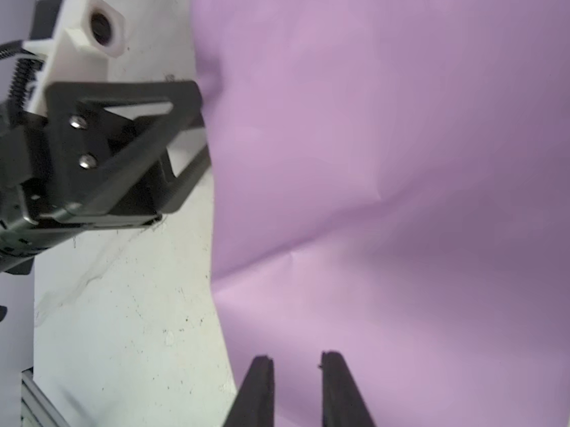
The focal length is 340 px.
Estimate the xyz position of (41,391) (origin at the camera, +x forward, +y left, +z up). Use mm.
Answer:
(577, 381, -258)

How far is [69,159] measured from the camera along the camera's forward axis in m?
0.167

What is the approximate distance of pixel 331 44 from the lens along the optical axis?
0.129m

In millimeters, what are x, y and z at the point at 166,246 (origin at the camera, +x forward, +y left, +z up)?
(323, 109, -26)

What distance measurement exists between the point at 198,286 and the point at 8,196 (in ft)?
0.504

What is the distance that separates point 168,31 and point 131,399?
1.144 ft

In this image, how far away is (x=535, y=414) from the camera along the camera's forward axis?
144 mm

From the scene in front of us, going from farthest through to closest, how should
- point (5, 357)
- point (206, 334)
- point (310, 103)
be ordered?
1. point (5, 357)
2. point (206, 334)
3. point (310, 103)

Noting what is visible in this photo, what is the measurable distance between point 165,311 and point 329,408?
11.08 inches

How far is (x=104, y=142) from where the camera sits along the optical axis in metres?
0.179

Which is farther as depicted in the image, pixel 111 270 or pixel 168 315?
pixel 111 270

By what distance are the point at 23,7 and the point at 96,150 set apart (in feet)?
2.001

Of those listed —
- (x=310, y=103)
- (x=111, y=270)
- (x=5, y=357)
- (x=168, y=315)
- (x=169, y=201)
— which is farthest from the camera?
(x=5, y=357)

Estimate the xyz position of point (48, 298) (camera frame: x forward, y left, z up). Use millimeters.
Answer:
(546, 360, -118)

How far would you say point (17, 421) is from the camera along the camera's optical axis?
65.0 centimetres

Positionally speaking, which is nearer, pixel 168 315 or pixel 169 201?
pixel 169 201

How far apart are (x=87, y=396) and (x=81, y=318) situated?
0.088 meters

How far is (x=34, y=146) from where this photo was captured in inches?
6.58

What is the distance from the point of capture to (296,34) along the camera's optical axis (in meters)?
0.136

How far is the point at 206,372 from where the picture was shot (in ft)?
0.958

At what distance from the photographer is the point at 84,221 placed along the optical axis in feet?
0.596

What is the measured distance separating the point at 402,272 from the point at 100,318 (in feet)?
1.277

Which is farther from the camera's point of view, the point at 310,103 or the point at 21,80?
the point at 21,80
